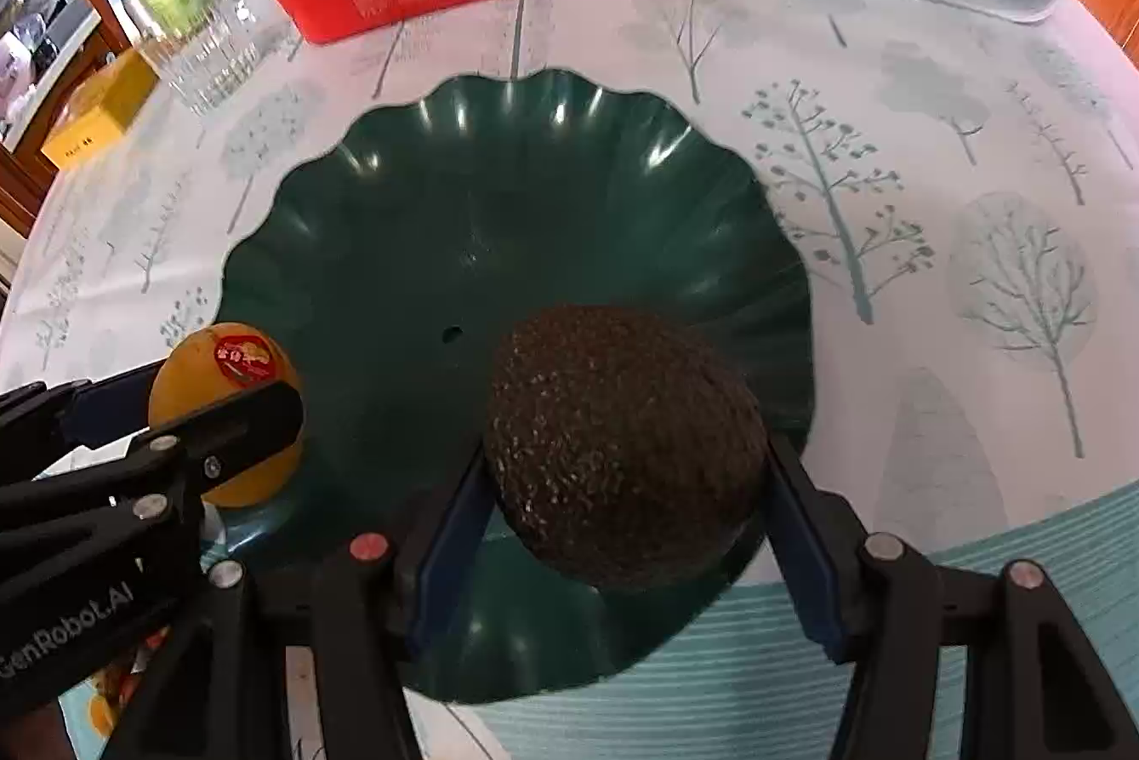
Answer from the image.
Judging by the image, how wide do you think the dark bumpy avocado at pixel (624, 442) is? 5.8 centimeters
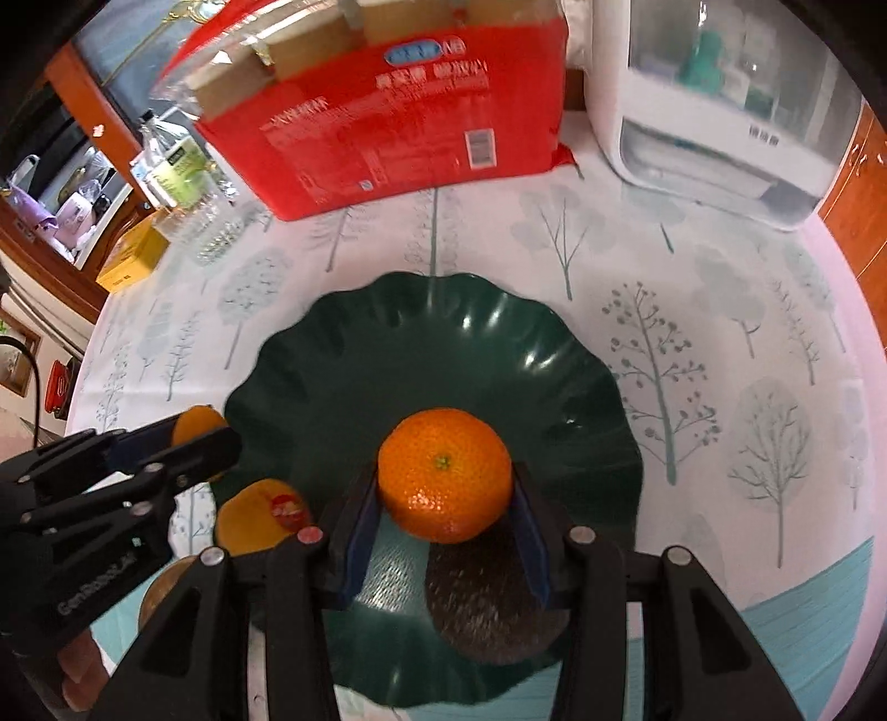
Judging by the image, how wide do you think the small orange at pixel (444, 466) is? 4.3 centimeters
